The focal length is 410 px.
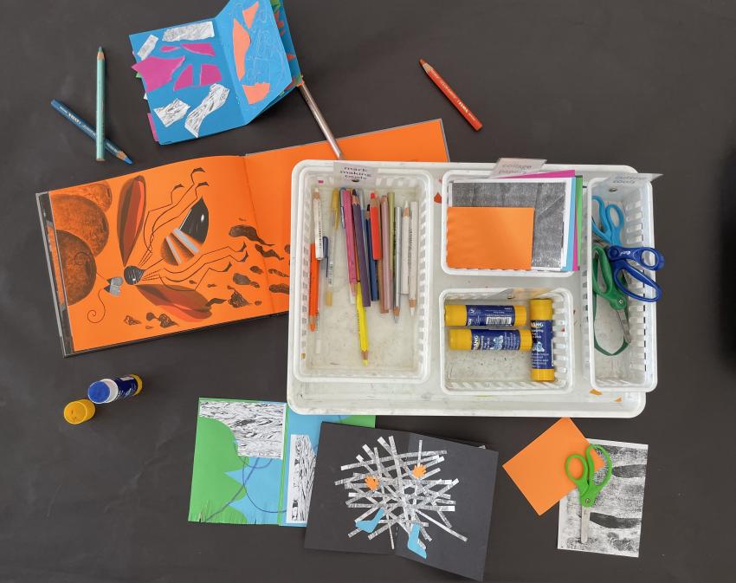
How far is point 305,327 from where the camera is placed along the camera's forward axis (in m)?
0.74

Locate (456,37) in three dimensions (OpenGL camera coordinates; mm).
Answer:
(176, 502, -820)

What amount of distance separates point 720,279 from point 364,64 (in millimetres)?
812

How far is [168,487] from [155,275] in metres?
0.40

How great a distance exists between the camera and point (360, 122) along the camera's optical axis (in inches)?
31.7

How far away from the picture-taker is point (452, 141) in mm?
804

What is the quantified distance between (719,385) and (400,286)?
65 cm

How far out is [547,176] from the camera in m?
0.67

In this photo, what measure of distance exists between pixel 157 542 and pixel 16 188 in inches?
28.5

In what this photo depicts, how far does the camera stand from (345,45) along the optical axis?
812mm

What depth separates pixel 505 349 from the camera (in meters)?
0.72

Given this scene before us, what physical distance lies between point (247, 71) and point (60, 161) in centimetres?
40

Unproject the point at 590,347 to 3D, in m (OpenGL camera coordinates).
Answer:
(0.37, -0.09, -0.70)

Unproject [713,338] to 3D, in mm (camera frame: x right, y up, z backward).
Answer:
(667, -90, -801)

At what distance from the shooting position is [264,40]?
0.74 metres

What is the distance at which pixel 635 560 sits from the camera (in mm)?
774

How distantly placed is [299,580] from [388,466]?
0.27 meters

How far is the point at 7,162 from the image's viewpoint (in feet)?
2.62
